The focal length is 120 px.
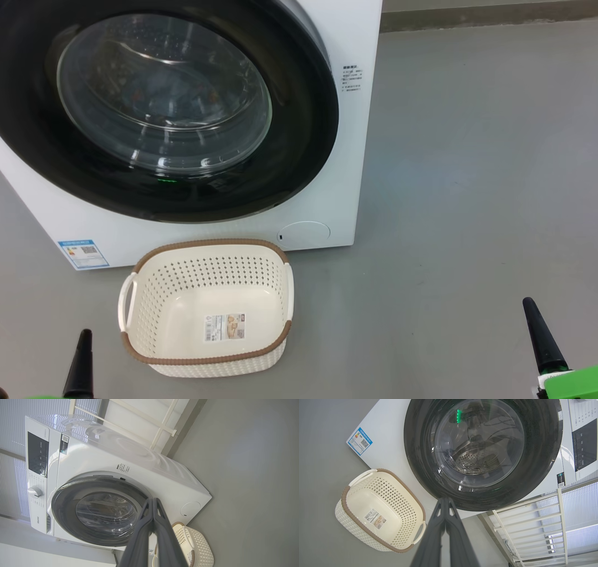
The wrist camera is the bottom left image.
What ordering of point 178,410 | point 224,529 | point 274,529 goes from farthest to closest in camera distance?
point 178,410, point 224,529, point 274,529

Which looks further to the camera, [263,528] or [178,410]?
[178,410]

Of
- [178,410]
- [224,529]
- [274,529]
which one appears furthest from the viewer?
[178,410]

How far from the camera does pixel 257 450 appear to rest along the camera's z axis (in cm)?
41.7

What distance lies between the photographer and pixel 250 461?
1.417 feet

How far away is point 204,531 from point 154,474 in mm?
361

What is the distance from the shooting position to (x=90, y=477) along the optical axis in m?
0.378

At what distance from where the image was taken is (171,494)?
0.474m

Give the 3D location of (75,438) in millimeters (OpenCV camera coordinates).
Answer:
(-231, -137, 357)

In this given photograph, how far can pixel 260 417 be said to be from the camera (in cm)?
44.7

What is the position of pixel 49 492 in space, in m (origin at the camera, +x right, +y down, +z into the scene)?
(-0.383, 0.040, 0.435)

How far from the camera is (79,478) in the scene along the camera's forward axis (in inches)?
15.17

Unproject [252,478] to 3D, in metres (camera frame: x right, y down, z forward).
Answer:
(0.374, -0.012, 0.403)

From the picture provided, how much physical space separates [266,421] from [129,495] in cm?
59.1

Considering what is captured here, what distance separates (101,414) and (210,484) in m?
1.003

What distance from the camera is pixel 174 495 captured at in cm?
47.8

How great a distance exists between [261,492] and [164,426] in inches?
34.44

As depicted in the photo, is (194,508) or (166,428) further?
(166,428)

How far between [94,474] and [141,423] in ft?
2.659

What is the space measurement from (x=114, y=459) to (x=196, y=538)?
16.16 inches

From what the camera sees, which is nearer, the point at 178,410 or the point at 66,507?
the point at 66,507

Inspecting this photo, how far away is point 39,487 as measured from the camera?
42.8cm

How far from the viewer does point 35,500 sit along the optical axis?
449 mm
